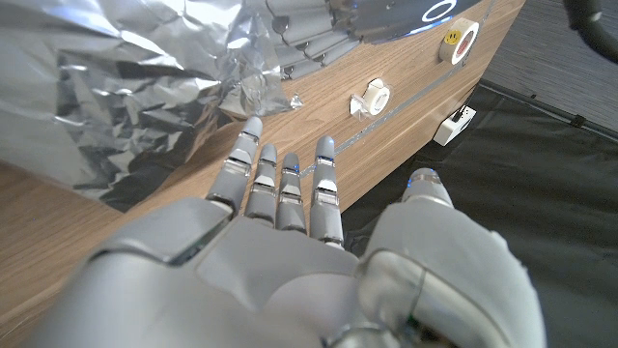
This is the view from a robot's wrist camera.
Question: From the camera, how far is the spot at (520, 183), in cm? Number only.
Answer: 60.1

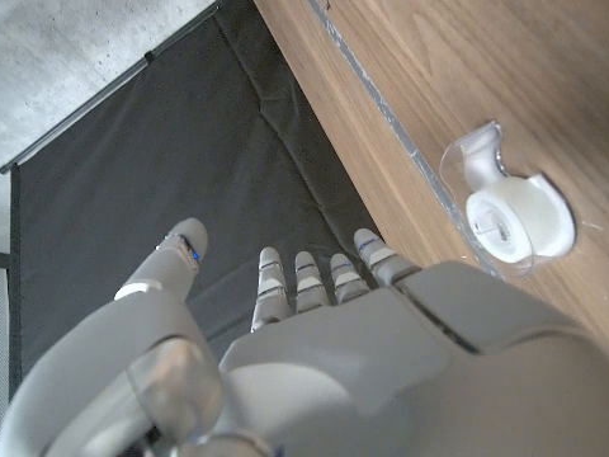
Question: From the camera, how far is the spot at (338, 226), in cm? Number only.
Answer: 53.8

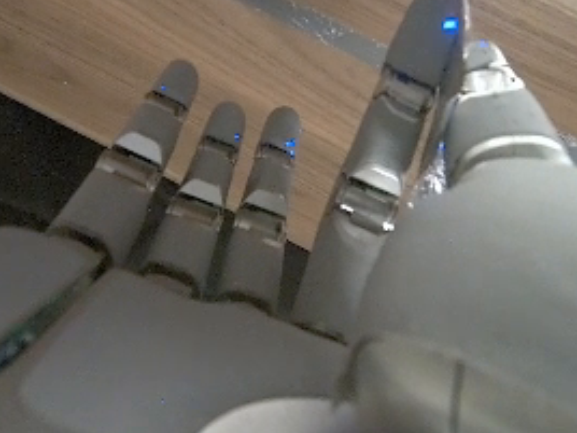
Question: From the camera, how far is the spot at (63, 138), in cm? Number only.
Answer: 52.1

